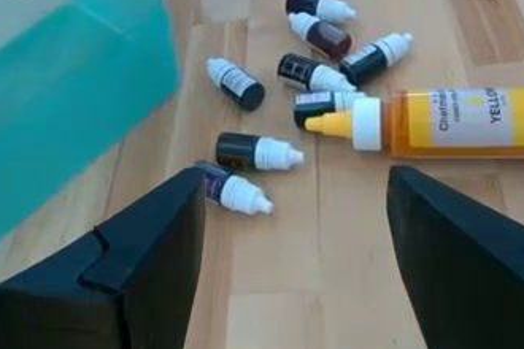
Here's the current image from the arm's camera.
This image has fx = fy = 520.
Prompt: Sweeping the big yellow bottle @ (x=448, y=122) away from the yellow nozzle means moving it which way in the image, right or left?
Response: Right

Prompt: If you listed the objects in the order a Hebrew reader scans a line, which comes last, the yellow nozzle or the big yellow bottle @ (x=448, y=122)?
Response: The yellow nozzle

